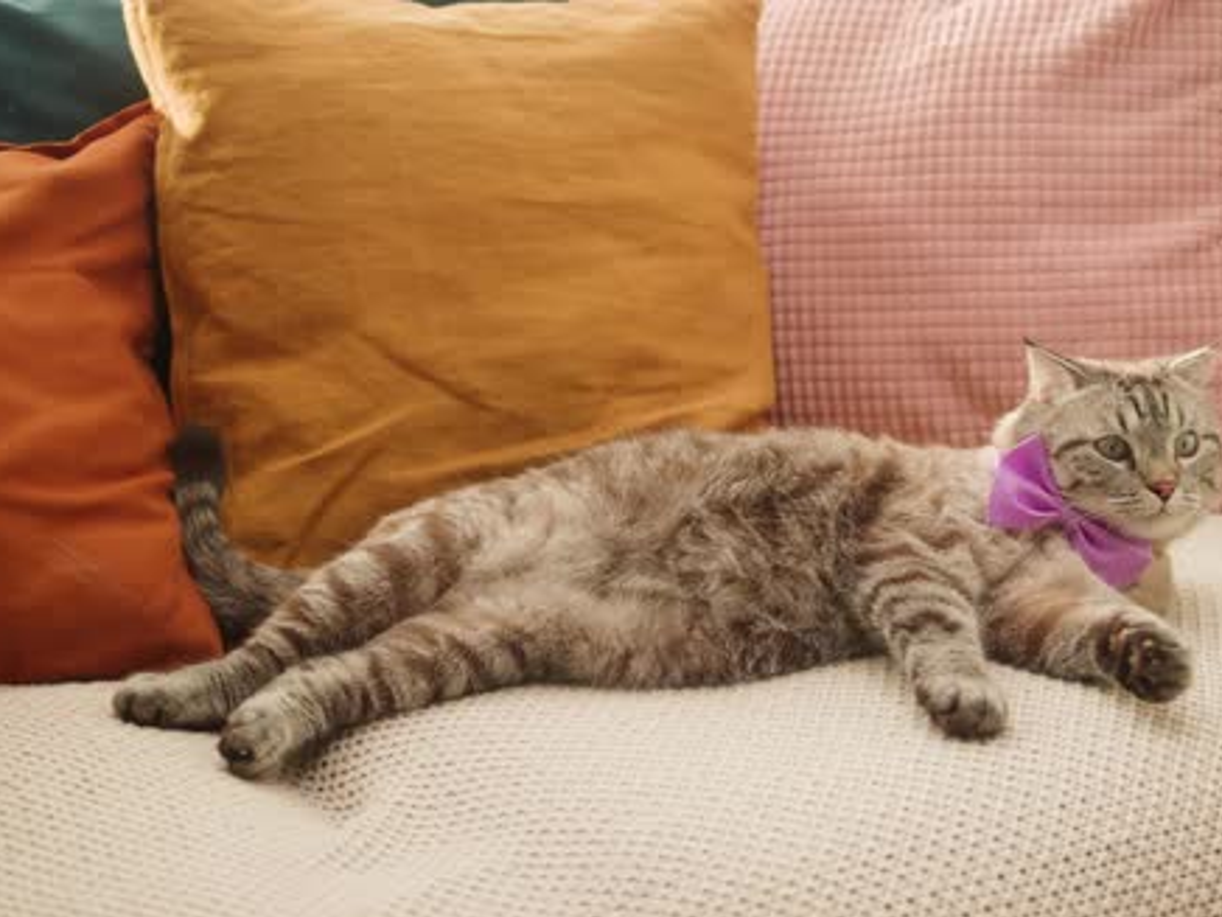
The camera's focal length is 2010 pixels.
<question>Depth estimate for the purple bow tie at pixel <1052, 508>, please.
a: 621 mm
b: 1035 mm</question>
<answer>b</answer>
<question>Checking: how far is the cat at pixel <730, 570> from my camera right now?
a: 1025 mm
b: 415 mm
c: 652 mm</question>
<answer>a</answer>
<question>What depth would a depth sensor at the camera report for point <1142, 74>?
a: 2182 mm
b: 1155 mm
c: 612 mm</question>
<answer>b</answer>
